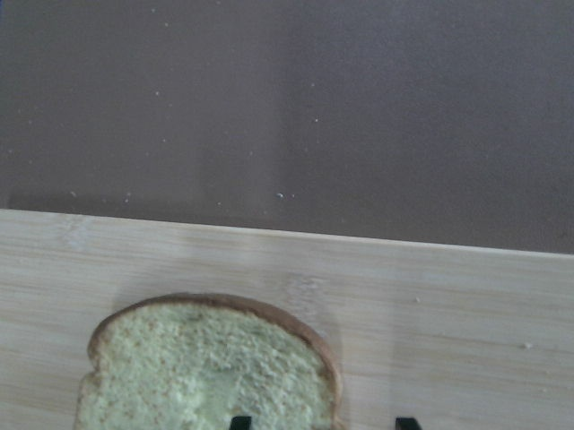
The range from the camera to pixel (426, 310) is 6.5 inches.
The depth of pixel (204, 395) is 6.4 inches.
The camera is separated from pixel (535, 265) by 6.3 inches.
